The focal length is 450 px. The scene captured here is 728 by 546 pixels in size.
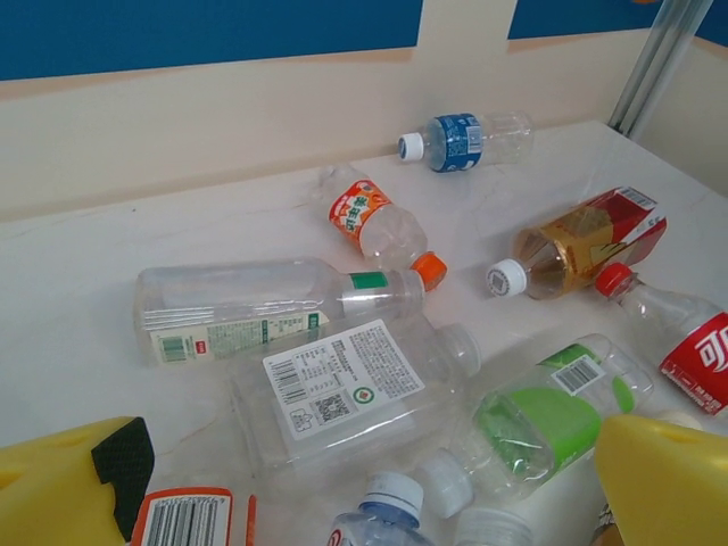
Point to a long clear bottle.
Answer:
[262, 322]

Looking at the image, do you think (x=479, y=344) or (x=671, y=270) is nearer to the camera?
(x=479, y=344)

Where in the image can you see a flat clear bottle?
[340, 391]

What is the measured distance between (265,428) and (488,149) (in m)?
0.42

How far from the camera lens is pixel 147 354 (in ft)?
0.95

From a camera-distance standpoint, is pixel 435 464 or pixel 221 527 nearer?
pixel 221 527

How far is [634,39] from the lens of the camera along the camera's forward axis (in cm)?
61.7

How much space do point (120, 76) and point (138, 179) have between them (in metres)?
0.10

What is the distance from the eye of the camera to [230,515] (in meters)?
0.21

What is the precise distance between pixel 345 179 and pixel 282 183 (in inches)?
4.44

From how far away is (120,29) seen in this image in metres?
0.37

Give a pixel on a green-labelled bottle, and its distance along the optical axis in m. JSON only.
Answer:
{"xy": [535, 427], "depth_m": 0.251}

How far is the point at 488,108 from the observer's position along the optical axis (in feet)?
1.94

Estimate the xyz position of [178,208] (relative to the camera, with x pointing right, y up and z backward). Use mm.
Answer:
(-191, 65, -457)

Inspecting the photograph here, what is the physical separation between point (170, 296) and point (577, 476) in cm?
28.9

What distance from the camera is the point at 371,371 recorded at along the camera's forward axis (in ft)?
0.91

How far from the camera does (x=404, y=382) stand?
0.27m

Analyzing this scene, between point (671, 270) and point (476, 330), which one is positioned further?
point (671, 270)

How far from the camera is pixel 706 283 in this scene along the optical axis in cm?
43.3

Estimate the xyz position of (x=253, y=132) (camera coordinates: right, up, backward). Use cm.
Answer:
(-12.0, 15.0, -47.8)
